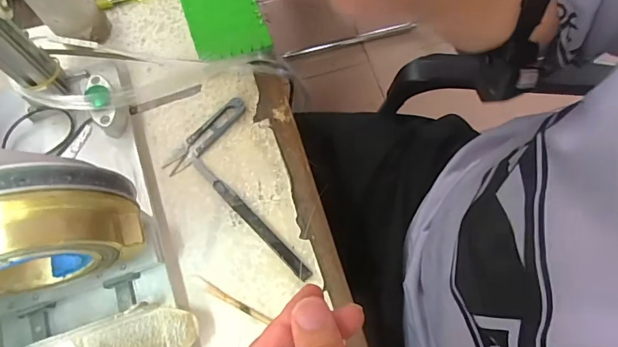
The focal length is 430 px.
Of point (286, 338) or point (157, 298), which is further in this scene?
point (157, 298)

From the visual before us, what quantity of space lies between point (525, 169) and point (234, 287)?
26.1 cm

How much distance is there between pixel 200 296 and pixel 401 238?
0.243m

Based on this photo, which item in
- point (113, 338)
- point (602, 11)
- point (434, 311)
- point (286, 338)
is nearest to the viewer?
point (286, 338)

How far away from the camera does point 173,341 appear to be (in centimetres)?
35.0

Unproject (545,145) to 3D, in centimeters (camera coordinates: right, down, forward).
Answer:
(17.6, -2.1, 32.1)

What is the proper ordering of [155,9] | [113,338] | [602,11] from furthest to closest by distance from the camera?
[155,9] > [113,338] > [602,11]

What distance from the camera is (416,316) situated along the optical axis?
1.404 feet

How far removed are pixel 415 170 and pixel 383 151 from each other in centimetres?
4.7

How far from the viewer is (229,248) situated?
1.309 feet

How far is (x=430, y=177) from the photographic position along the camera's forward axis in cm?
52.4

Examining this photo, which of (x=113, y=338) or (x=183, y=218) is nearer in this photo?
(x=113, y=338)

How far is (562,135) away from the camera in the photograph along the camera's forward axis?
1.011 ft

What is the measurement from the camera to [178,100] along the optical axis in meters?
0.456

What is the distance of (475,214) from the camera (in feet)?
1.219

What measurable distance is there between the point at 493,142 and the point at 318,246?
24.8 centimetres

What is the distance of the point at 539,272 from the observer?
0.291 metres

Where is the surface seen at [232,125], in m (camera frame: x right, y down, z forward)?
(-0.079, -0.050, 0.443)

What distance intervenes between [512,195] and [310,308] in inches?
7.61

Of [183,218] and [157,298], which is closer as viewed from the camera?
[157,298]

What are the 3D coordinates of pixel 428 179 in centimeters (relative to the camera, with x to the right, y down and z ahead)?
(14.6, 0.8, 52.5)

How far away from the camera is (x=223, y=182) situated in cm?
41.7
